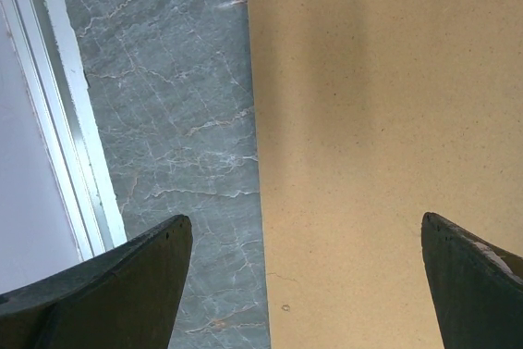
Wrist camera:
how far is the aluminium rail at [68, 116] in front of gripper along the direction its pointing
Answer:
103mm
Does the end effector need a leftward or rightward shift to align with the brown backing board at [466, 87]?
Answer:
right
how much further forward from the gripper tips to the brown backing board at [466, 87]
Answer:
72mm
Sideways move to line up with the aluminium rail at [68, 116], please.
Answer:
147mm left
